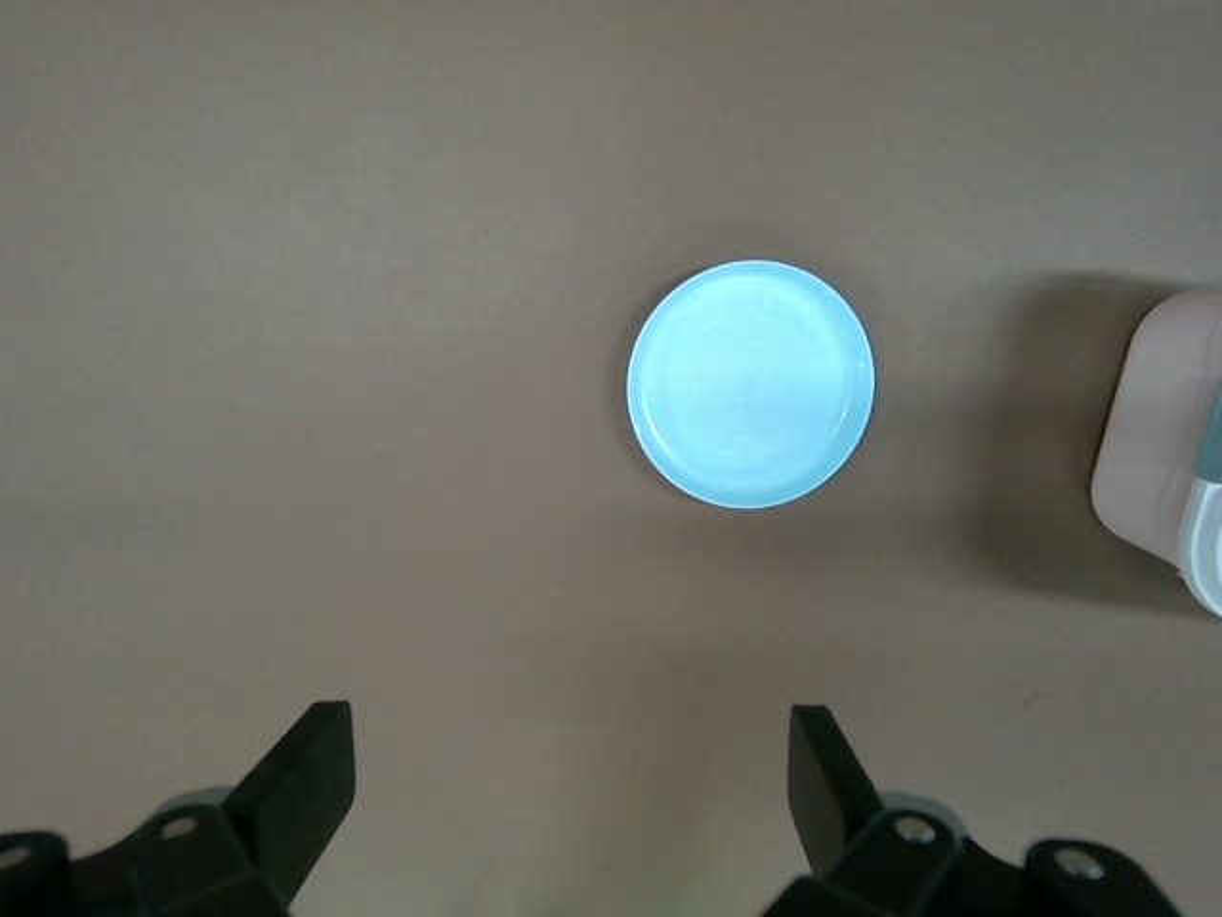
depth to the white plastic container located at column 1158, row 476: 0.502 m.
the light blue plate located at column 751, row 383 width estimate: 0.184 m.
